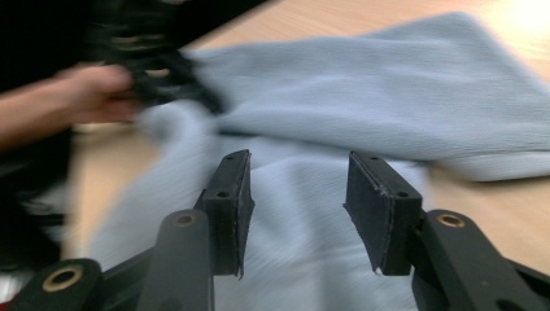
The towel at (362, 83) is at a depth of 28.7 centimeters.
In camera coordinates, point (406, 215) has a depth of 7.2 centimeters.
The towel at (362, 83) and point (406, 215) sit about 23.9 centimeters from each other.
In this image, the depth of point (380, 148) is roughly 22.7 centimeters.
